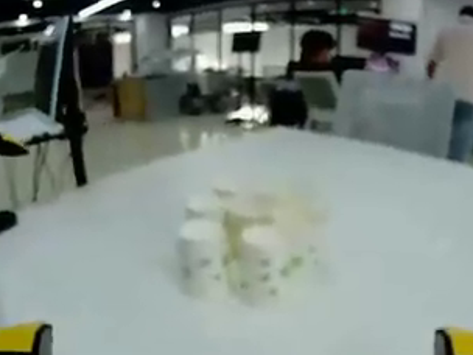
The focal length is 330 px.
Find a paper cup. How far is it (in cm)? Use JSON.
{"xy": [199, 239], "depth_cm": 35.7}
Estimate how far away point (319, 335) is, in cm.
32.1
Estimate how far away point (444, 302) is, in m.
0.34
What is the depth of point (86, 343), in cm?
30.0
